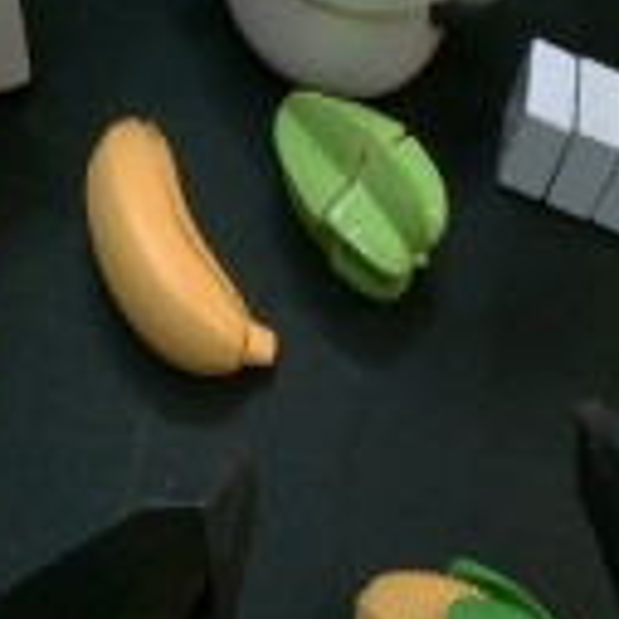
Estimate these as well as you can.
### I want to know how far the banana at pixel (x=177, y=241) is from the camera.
281 millimetres from the camera.

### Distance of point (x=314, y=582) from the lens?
Looks like 268 millimetres.

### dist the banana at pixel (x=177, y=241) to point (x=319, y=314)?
approx 63 millimetres

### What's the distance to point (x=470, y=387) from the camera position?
Maybe 310 millimetres.

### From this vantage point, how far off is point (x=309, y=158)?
Around 310 millimetres.

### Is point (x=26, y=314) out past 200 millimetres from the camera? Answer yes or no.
Yes

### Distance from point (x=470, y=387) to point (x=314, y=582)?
Roughly 91 millimetres.

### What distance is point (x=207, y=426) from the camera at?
Its depth is about 287 millimetres.

